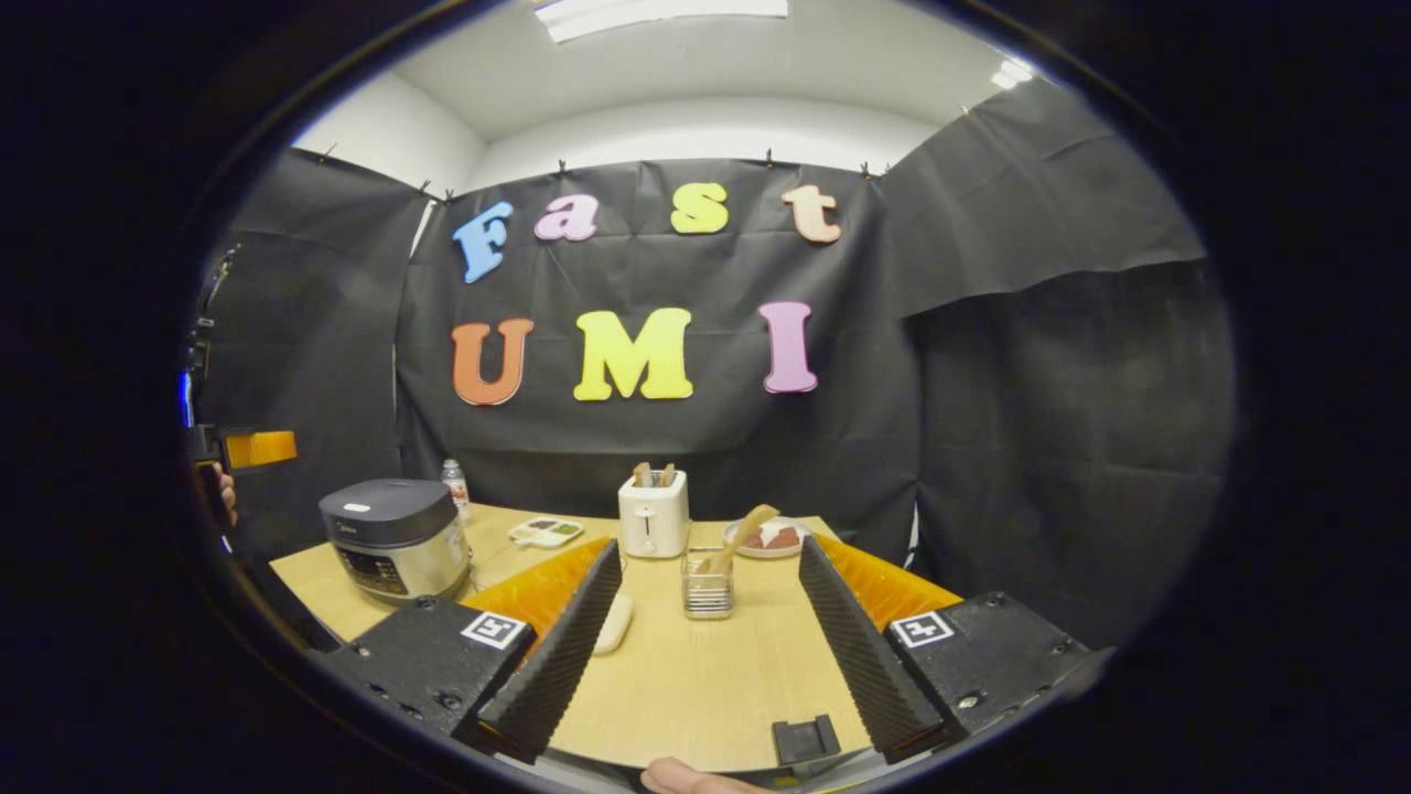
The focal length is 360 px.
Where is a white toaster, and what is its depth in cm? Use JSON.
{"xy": [654, 513], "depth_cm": 65.6}
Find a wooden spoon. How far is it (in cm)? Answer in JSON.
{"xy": [742, 533], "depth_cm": 49.4}
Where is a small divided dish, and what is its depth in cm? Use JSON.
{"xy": [545, 533], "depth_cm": 74.5}
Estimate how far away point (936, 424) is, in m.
0.922
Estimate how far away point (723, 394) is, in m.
1.042
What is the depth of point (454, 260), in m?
0.996
